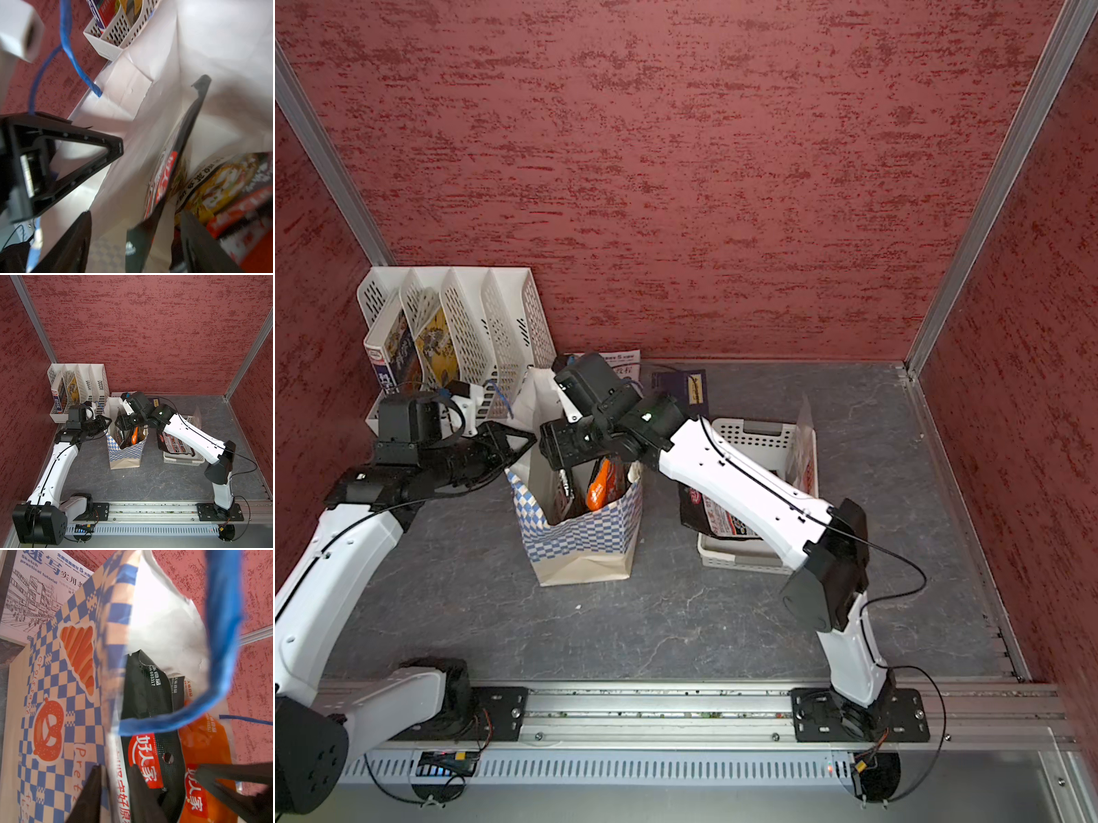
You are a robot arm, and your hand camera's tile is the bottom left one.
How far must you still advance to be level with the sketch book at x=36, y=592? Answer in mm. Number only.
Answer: 308
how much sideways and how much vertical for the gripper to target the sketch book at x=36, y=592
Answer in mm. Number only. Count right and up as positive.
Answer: [-166, 106]
